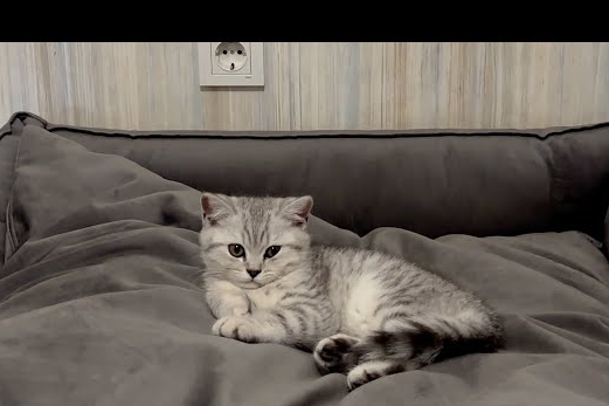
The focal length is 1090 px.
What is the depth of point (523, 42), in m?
1.29
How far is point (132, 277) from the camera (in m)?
0.99
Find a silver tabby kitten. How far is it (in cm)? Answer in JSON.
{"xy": [331, 294], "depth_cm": 103.2}
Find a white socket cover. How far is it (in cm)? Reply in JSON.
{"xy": [230, 63], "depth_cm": 129.4}
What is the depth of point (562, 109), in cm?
131.1
